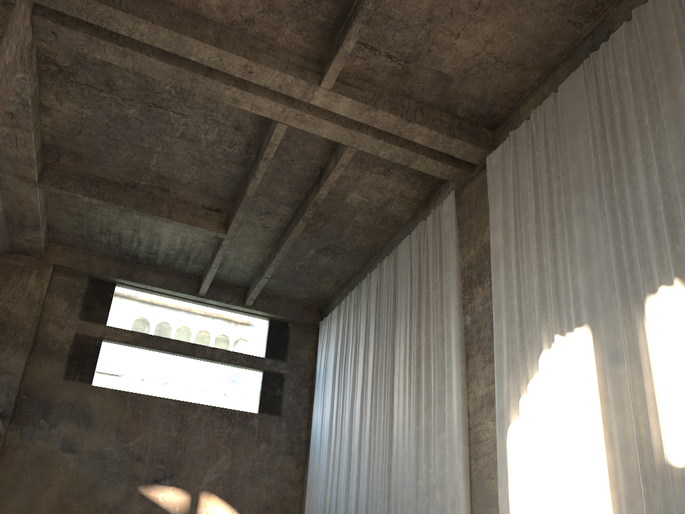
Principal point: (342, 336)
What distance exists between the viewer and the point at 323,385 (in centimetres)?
1712

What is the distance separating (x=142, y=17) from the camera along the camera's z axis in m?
9.06

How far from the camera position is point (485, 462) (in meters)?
9.51

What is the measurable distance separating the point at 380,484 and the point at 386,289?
4.65m

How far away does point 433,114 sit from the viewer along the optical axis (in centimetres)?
1097

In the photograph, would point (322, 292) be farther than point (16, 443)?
Yes

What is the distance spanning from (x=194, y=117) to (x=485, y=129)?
5.74 metres

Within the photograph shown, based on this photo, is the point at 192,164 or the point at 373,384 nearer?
the point at 192,164

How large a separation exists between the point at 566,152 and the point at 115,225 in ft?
37.3

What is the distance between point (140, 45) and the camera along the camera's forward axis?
969 centimetres

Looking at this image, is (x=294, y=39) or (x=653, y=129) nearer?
(x=653, y=129)

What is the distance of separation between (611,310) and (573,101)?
3686mm

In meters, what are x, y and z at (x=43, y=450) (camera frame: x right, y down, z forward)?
(-7.62, 2.91, 14.97)

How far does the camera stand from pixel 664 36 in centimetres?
765

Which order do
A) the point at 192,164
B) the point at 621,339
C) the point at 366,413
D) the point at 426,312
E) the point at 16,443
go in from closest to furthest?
the point at 621,339
the point at 426,312
the point at 192,164
the point at 366,413
the point at 16,443

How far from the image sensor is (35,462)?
1480 centimetres

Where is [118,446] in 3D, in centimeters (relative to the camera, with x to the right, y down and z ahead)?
(-599, 294, 1570)

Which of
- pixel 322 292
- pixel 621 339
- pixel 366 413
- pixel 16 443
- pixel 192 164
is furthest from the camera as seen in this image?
pixel 322 292

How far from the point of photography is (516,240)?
9.70 meters

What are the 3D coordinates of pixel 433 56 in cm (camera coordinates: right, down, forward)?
(154, -475, 997)

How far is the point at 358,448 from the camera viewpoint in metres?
13.8

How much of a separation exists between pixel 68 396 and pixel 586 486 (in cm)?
1328

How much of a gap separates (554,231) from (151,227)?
34.8 feet
